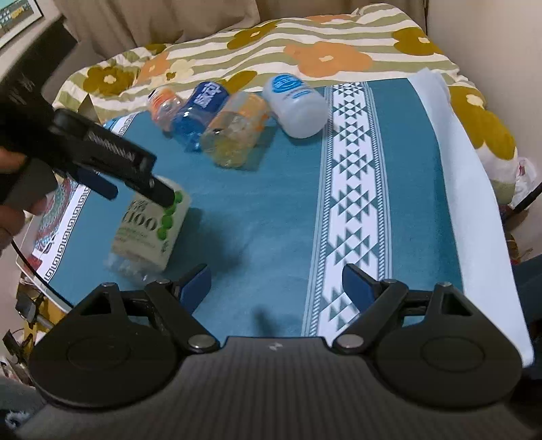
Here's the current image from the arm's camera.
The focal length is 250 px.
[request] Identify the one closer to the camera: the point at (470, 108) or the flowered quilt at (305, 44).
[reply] The point at (470, 108).
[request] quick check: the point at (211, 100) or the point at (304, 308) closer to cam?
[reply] The point at (304, 308).
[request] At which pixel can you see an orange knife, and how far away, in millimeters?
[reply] No orange knife visible.
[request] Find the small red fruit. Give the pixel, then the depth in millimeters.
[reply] Small red fruit not visible.
